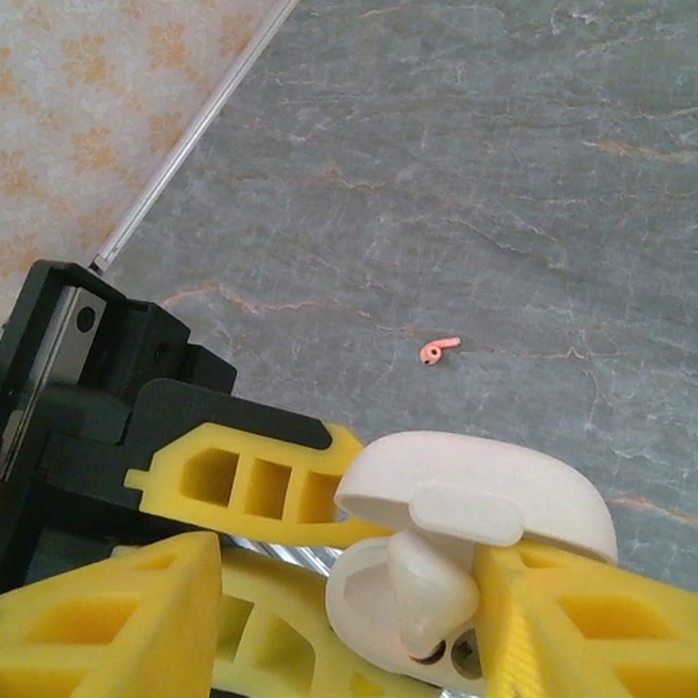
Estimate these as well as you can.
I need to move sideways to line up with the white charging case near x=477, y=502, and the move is 2.0 centimeters to the right.
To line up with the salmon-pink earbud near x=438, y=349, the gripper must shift right.
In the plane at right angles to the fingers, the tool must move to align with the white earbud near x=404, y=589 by 0.9 centimeters to the right and 0.2 centimeters down.
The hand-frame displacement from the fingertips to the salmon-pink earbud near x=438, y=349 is 7.2 centimeters to the right, 12.1 centimeters down and 32.1 centimeters forward.
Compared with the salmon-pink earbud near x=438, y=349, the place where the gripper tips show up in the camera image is lower.
